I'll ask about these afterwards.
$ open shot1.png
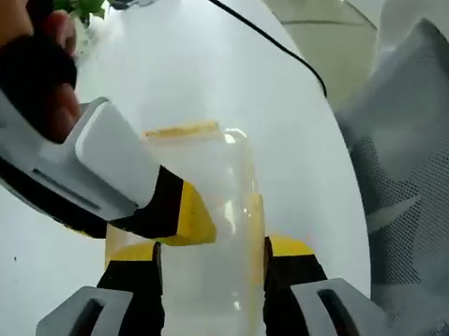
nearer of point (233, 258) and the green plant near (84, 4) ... Point (233, 258).
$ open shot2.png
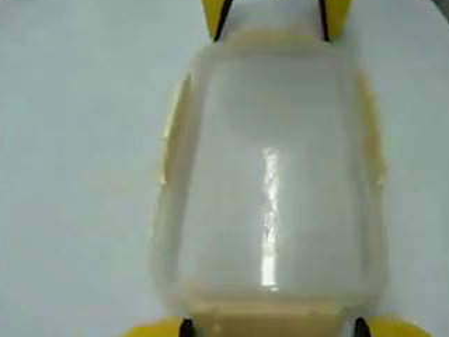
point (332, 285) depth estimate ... 5 inches.
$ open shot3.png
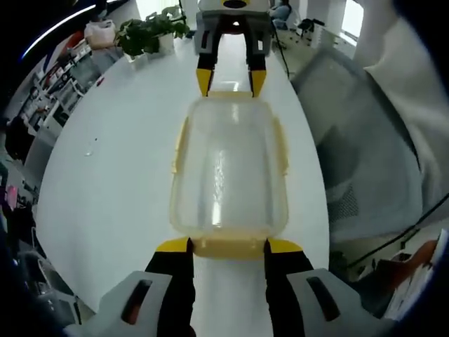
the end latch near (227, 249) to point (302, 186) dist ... 7 inches.
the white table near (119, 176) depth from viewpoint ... 10 inches.
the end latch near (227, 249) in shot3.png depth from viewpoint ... 4 inches.
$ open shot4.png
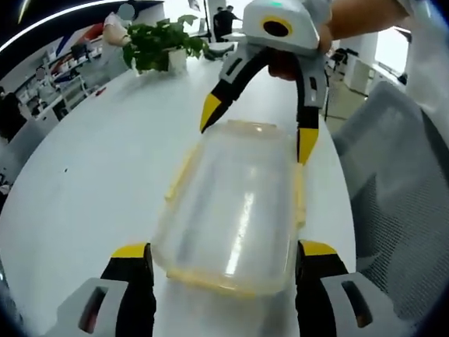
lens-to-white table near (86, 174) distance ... 10 inches.
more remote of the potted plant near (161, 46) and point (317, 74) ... The potted plant near (161, 46).
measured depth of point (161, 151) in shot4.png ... 11 inches.
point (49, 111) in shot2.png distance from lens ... 9 inches.
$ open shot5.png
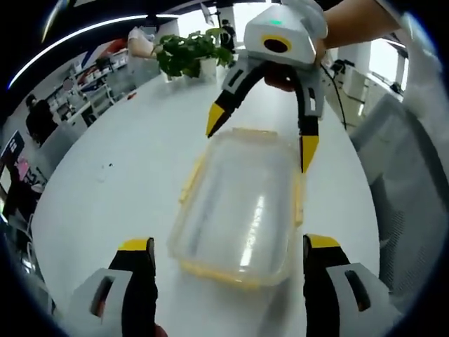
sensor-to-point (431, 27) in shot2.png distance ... 8 inches.
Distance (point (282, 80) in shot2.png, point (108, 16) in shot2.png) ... 9 inches.
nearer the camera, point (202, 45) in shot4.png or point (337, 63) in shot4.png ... Point (202, 45) in shot4.png.
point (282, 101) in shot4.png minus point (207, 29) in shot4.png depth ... -45 inches.
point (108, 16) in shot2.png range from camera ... 11 inches.
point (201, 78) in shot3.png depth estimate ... 7 inches.
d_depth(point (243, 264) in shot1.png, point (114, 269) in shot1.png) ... 4 inches.
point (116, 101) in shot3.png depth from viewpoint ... 16 inches.
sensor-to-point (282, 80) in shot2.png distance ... 8 inches.
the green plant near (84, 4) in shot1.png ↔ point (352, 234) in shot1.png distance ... 28 inches.
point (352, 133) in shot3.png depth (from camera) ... 8 inches.
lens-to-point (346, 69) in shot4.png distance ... 93 inches.
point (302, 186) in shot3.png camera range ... 9 inches.
